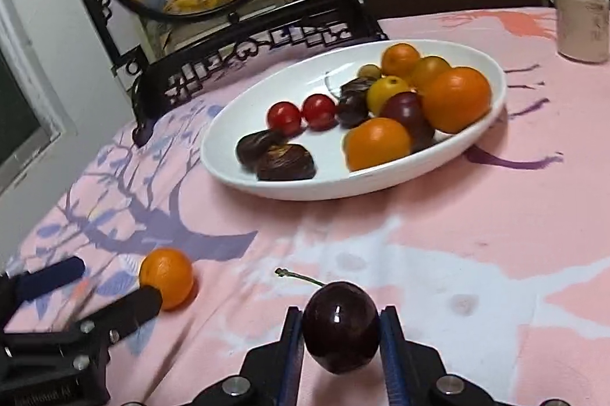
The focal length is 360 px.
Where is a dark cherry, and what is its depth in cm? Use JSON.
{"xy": [341, 329], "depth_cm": 10.9}
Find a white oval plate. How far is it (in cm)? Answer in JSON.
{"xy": [244, 116], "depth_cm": 33.5}
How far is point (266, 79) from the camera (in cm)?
36.0
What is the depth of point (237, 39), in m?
0.456
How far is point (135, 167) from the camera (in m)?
0.402
